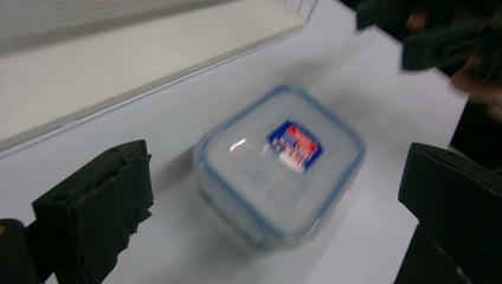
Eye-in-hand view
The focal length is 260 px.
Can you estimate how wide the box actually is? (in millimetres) 94
